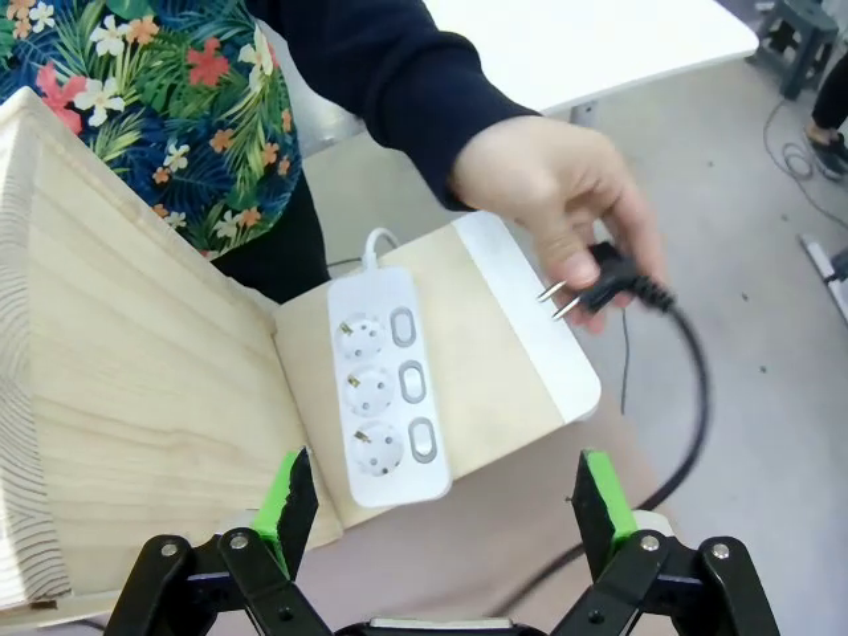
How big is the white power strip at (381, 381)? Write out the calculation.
Actual size ≈ 19.0 cm
Edges: (361, 273), (404, 502)
Apparent size = √((404 - 361)² + (502 - 273)²) = 233 px
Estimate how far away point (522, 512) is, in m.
0.378
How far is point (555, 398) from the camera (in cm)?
35.4
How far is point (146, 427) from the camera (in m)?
0.163
